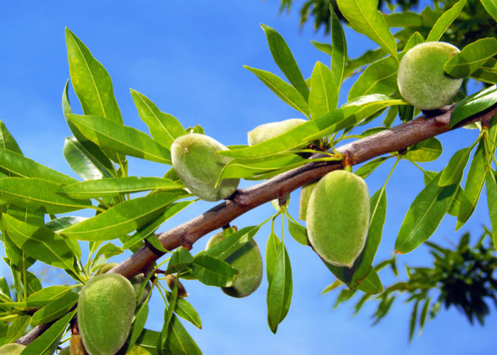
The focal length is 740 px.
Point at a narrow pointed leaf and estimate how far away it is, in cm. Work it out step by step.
Position in the image: (117, 187)
Endpoints: (59, 191), (178, 184)
Span in the image = √((178 − 59)² + (191 − 184)²) = 119 px
Actual span ≈ 5.2 cm
Depth = focal length × actual span ÷ span in the image = 740 × 5.2 ÷ 119 = 32.3 cm
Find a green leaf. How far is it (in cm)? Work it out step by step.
Position in the image: (317, 127)
Endpoints: (220, 153), (402, 101)
Span in the image = √((402 − 220)² + (153 − 101)²) = 189 px
Actual span ≈ 7.5 cm
Depth = focal length × actual span ÷ span in the image = 740 × 7.5 ÷ 189 = 29.4 cm
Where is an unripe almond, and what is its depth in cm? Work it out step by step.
Position in the image: (338, 217)
Endpoints: (335, 264), (341, 170)
Span in the image = √((341 − 335)² + (264 − 170)²) = 94 px
Actual span ≈ 4.0 cm
Depth = focal length × actual span ÷ span in the image = 740 × 4.0 ÷ 94 = 31.5 cm
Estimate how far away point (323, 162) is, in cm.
33.6
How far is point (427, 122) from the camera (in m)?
0.330
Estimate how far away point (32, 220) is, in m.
0.356
